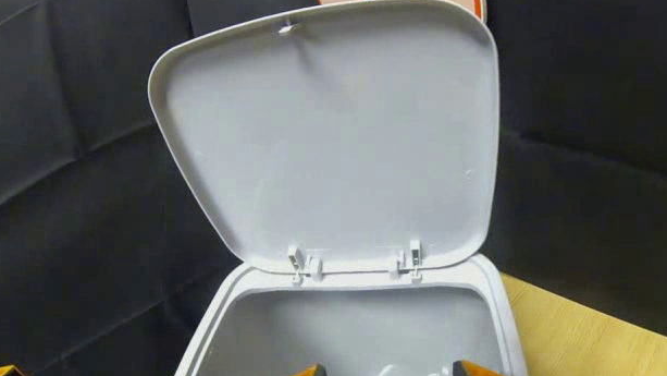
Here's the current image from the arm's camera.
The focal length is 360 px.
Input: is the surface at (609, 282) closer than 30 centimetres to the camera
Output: No.
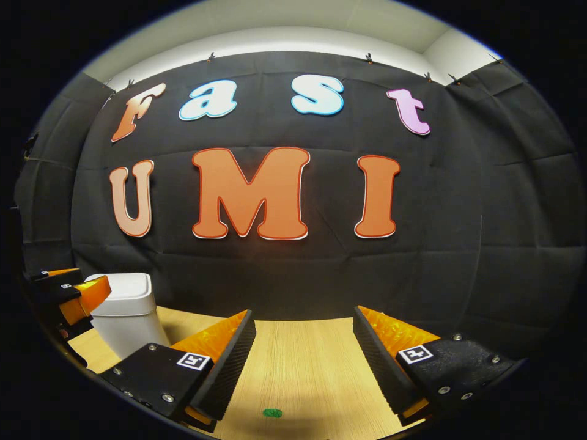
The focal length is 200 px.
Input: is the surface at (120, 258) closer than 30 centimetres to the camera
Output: No.
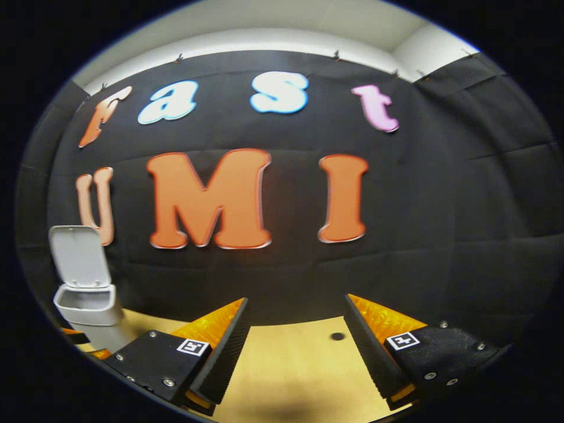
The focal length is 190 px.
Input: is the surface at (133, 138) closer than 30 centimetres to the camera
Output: No.
